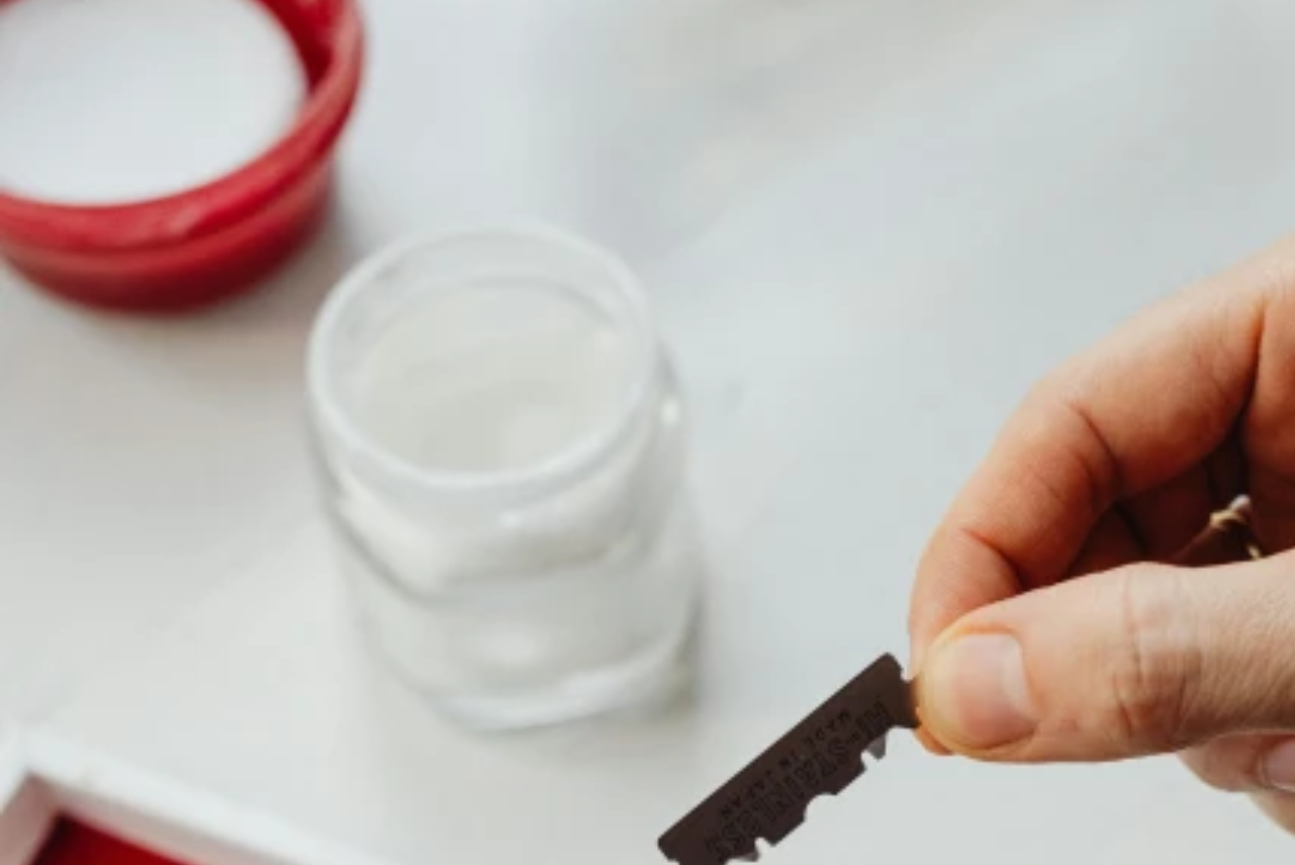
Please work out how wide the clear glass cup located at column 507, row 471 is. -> ~5.0 cm.
